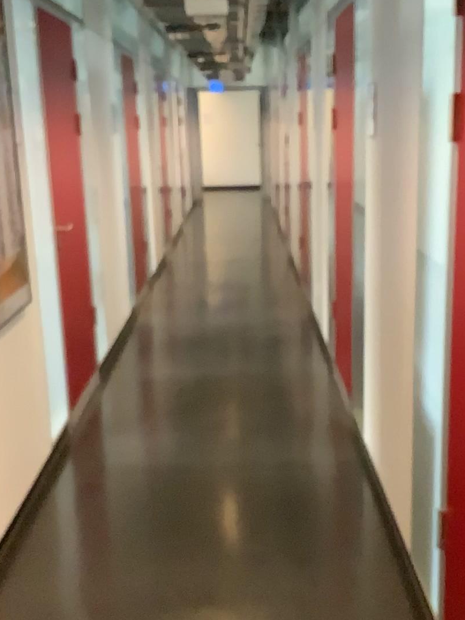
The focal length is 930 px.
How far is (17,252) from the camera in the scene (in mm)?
3896

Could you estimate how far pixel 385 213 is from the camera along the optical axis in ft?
11.3

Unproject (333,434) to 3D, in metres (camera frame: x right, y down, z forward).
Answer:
(0.52, 0.64, 4.74)

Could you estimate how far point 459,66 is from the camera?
235cm

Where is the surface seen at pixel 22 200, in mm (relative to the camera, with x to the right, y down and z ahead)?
(-879, -455, 3976)

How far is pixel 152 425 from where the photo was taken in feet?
16.3

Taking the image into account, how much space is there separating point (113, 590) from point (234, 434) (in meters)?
1.68

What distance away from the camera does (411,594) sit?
10.1 feet

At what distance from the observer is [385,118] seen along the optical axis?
3.36m

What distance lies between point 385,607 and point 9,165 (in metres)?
2.23

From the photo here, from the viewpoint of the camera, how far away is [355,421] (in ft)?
15.7

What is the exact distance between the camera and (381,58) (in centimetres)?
342

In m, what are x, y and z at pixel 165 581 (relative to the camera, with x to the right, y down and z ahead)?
(-0.24, 0.96, 3.25)

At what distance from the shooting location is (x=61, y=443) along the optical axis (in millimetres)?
4747
